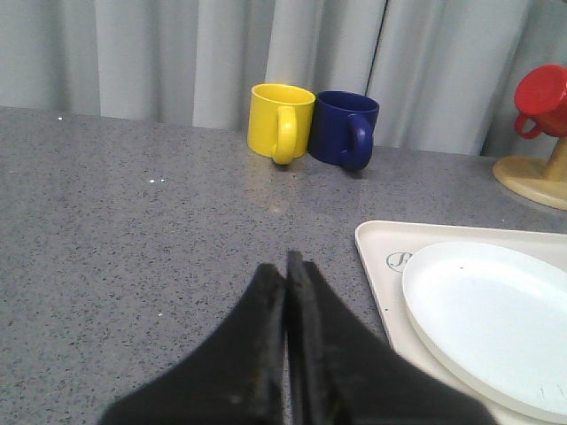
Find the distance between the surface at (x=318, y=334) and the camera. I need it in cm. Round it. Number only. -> 8
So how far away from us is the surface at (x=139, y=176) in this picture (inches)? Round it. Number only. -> 20
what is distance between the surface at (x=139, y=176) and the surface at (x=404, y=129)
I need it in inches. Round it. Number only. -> 16
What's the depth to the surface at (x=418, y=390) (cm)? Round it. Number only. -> 6
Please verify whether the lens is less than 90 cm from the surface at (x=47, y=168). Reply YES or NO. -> YES
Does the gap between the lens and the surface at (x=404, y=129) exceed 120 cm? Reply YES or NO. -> NO
